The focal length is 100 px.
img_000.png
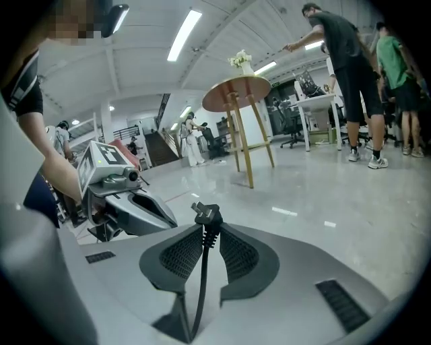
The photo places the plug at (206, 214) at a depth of 0.1 meters.
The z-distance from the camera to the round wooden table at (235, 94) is 0.7 meters.
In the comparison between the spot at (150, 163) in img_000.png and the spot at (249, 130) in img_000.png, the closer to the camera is the spot at (249, 130) in img_000.png.
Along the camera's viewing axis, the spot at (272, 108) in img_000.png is 4.1 meters out.
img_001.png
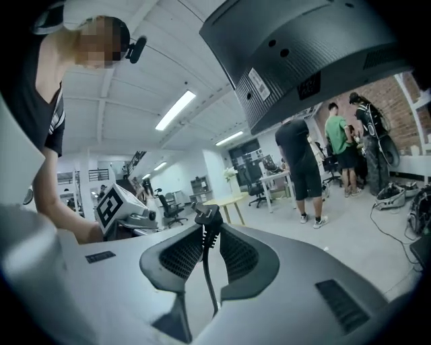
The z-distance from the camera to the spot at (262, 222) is 1.7 meters.
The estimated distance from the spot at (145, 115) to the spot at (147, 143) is 1.3 meters.
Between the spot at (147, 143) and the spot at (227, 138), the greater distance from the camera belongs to the spot at (227, 138).
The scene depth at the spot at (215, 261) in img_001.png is 1.0 meters.
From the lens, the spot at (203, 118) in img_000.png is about 4.3 meters away.
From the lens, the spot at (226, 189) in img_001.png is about 4.5 meters away.
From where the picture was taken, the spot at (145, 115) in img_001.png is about 2.0 meters away.
